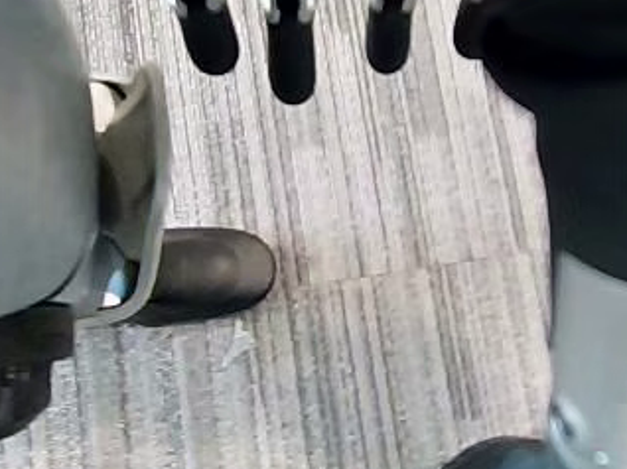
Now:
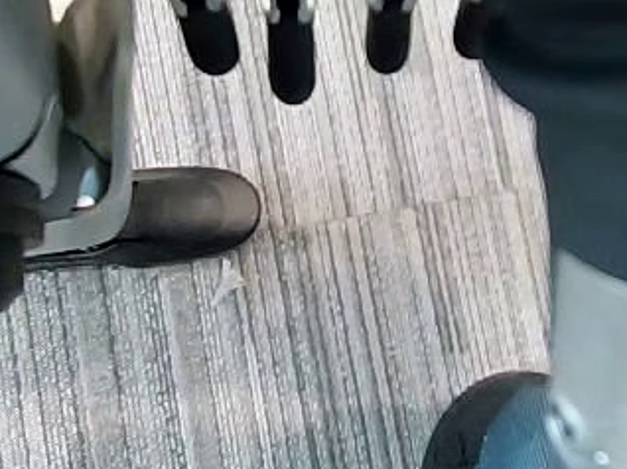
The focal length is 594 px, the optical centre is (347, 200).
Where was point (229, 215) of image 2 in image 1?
[244, 277]
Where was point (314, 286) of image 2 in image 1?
[326, 347]
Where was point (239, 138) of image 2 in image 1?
[257, 198]
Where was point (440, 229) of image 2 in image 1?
[454, 291]
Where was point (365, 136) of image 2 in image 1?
[381, 196]
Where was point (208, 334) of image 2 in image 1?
[218, 394]
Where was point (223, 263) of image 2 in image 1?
[237, 322]
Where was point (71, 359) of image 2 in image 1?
[84, 417]
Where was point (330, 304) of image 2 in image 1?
[341, 365]
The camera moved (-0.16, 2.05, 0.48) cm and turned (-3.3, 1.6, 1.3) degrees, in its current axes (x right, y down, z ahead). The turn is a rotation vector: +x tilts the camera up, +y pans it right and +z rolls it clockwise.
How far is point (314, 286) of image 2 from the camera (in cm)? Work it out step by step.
In image 1: (326, 347)
Lens distortion: small
Without the rotation = (326, 347) rotated by (3.3, -1.6, -1.3) degrees = (313, 312)
Parallax in y = 312 - 286 = 26 px
Pixels from centre = 312 - 200 = 112 px
Depth = (focal length * move down - pixels from centre * move ahead) / parallax = (594 * 2.05 - 112 * 0.48) / 26 = (1217.7 - 53.76) / 26 = 1163.94 / 26 = 44.8 cm
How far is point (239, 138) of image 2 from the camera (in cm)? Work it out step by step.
In image 1: (257, 198)
Lens distortion: small
Without the rotation = (257, 198) rotated by (3.3, -1.6, -1.3) degrees = (239, 166)
Parallax in y = 166 - 138 = 28 px
Pixels from centre = 166 - 200 = -34 px
Depth = (focal length * move down - pixels from centre * move ahead) / parallax = (594 * 2.05 - (-34) * 0.48) / 28 = (1217.7 - (-16.32)) / 28 = 1234.02 / 28 = 44.1 cm
